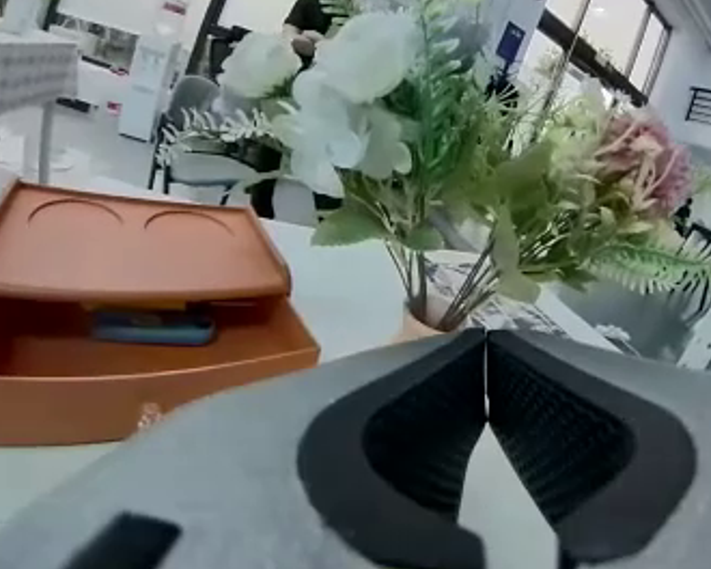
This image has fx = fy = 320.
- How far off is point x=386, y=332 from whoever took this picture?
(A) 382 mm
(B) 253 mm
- A
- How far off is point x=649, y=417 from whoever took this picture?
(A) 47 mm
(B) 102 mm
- A
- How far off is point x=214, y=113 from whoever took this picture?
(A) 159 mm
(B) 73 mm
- A
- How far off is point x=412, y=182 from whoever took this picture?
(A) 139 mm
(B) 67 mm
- A
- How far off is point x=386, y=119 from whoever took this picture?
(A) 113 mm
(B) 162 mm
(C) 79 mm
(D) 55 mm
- A
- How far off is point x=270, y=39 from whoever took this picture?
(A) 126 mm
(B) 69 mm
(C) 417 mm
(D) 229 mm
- A
